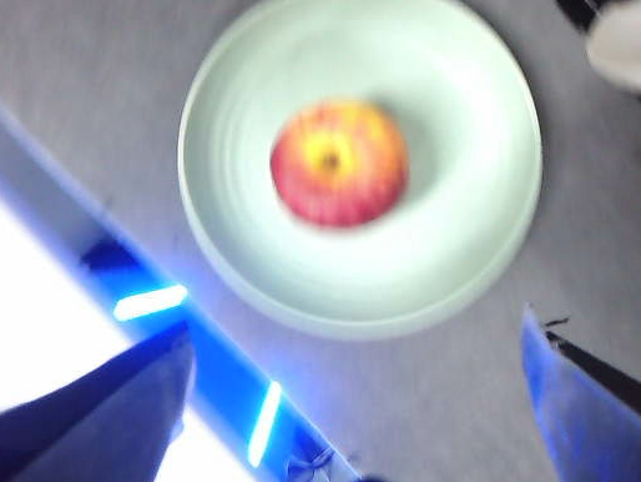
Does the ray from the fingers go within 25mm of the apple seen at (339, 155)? Yes
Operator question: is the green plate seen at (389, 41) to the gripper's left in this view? No
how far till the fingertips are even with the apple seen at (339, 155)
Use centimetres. Approximately 14.7cm
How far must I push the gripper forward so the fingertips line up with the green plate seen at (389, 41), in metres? Approximately 0.222m
